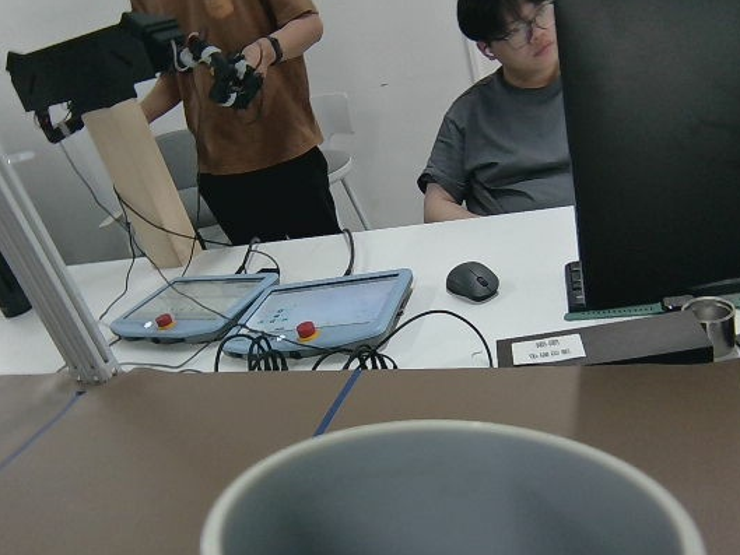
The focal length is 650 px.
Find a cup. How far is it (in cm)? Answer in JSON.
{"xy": [427, 538], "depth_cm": 15.4}
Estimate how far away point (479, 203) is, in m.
1.59
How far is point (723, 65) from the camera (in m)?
0.56
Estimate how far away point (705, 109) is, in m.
0.57
